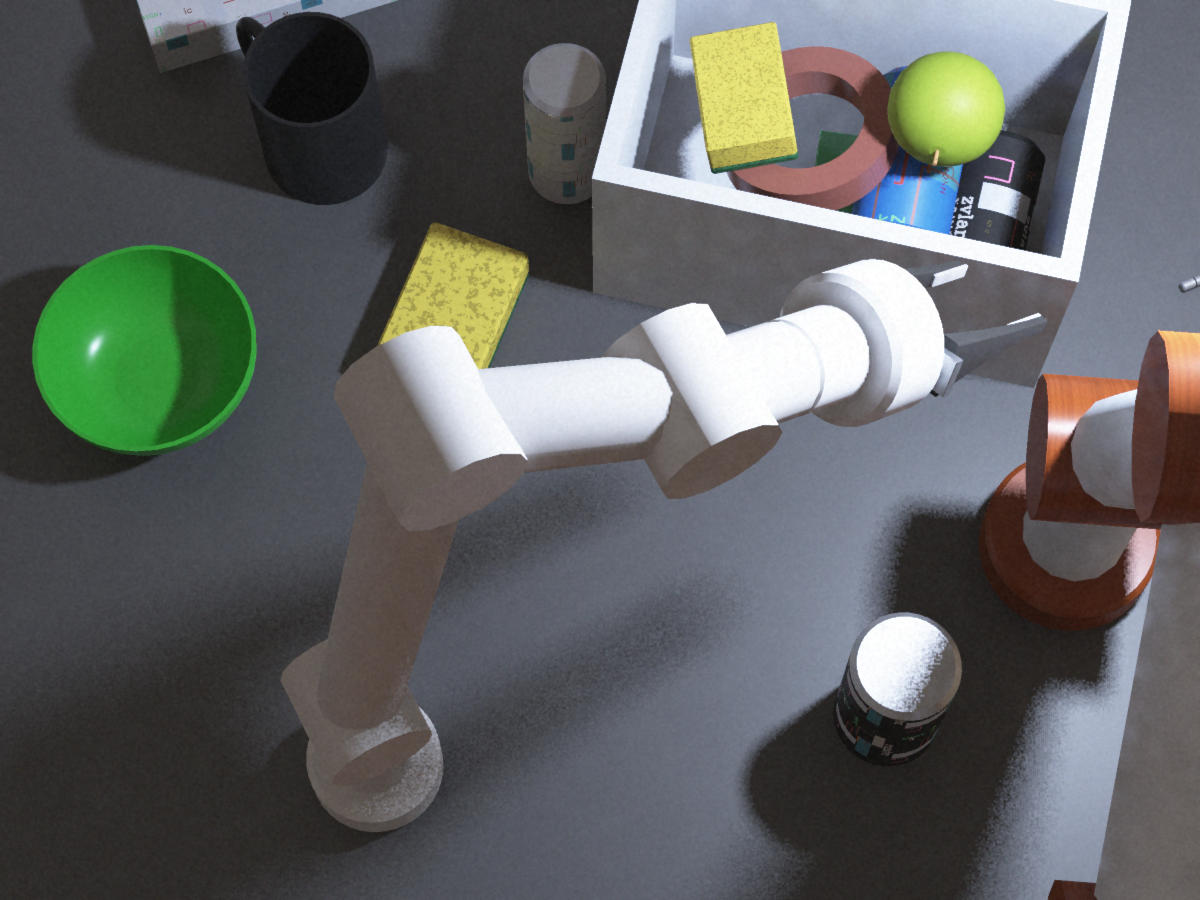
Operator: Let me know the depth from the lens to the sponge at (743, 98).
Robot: 5.3 ft.
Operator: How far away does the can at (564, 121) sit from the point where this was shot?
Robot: 5.3 ft.
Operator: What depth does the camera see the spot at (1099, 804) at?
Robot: 5.2 ft.
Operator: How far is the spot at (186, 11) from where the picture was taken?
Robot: 5.7 ft.
